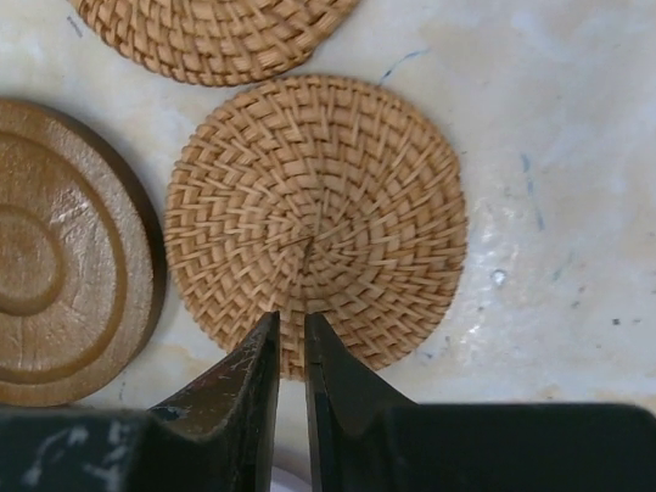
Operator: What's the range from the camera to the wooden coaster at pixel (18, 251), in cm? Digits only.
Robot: 16.2
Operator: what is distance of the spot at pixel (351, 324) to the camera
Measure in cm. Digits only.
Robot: 15.6
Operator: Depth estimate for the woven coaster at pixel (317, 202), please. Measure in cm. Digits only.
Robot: 15.1
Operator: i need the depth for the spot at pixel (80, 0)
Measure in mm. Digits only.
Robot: 142
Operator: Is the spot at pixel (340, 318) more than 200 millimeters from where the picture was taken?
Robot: No.
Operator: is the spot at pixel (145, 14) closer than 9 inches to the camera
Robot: Yes.
